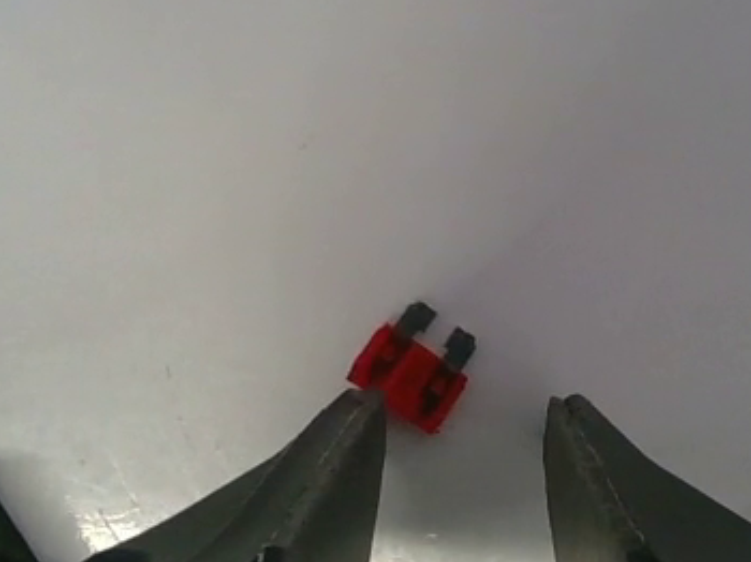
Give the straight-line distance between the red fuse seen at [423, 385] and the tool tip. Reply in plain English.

The separation between the fingertips and the red fuse seen at [423, 385] measures 6 millimeters.

